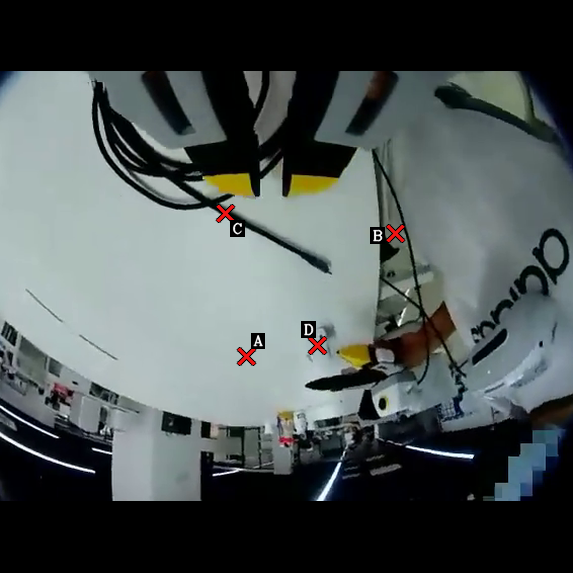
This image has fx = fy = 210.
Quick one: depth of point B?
Estimated at 38.5 centimetres.
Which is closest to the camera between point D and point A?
The nearer one is point D.
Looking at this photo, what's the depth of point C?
Somewhere near 15.8 centimetres.
